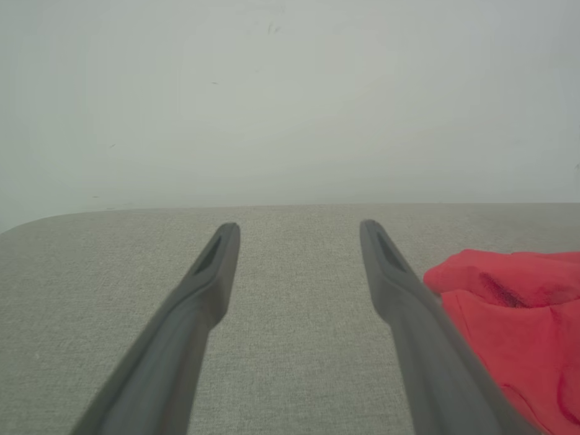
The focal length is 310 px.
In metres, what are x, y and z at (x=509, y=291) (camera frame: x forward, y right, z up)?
(0.249, 0.192, -0.065)

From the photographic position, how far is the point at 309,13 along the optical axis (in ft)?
1.661

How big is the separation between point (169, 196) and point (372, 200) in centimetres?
44.5

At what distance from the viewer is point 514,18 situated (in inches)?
20.26

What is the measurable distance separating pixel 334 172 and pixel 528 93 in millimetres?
445

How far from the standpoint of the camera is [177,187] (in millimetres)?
655

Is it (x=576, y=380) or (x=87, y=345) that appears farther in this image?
(x=87, y=345)

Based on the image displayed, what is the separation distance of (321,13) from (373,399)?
22.26 inches

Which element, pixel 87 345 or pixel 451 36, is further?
pixel 451 36

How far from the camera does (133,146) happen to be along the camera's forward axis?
609 millimetres

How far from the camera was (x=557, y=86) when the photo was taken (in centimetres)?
57.7

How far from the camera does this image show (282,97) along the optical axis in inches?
22.54

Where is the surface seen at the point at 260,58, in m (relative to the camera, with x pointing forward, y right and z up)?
(0.538, -0.054, 0.286)

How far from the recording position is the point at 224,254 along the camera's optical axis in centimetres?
8.9

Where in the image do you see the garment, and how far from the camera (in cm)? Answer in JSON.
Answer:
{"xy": [564, 331], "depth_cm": 20.5}

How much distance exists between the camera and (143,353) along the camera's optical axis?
63 mm

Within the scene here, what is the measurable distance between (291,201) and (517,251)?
17.10 inches

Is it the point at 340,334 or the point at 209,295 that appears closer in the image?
the point at 209,295
